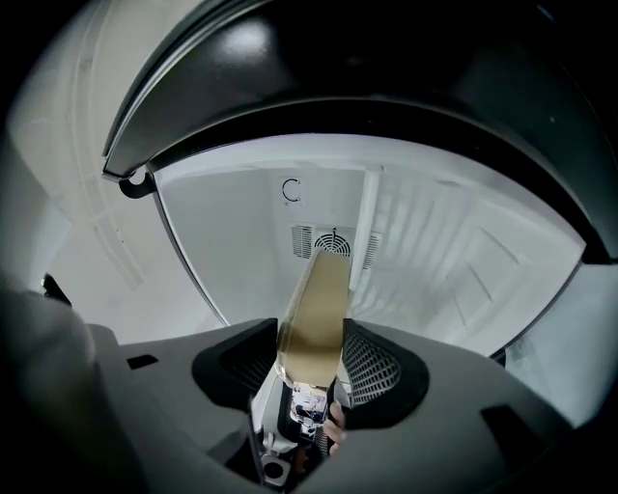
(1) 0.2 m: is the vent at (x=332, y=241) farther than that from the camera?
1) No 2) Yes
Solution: 2
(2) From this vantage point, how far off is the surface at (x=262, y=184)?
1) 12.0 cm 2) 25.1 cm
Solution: 2
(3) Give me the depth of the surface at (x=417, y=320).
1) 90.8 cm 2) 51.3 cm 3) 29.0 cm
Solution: 3
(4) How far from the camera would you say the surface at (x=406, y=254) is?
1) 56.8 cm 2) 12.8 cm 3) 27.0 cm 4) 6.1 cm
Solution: 3
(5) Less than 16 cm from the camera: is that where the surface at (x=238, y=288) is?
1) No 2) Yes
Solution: 1
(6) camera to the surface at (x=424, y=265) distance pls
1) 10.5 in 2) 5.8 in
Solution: 1
